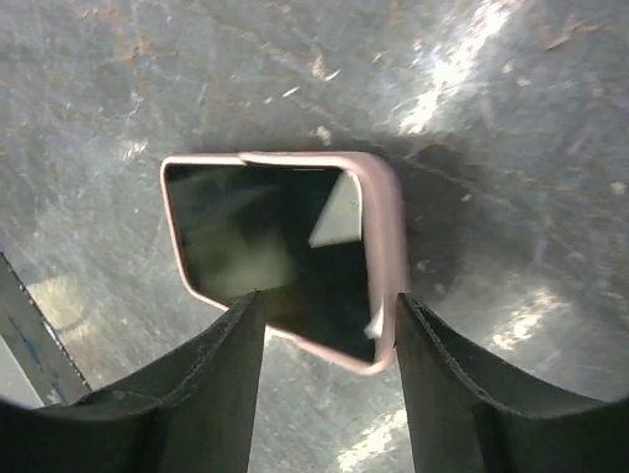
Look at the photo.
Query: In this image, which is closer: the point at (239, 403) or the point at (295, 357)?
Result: the point at (239, 403)
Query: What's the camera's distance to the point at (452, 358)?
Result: 9.2 cm
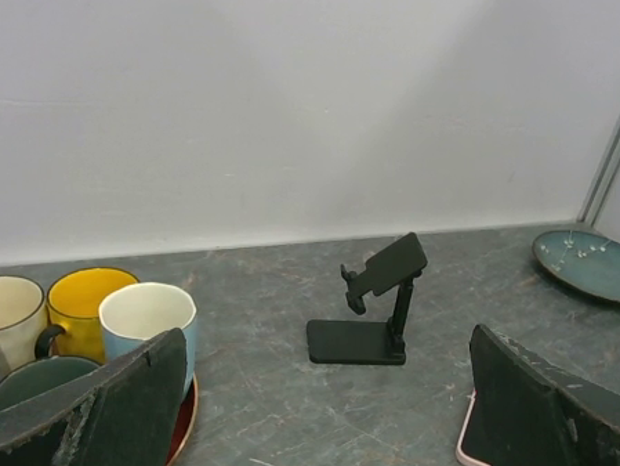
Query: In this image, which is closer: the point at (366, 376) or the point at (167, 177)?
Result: the point at (366, 376)
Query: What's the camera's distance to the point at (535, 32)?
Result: 83.3 cm
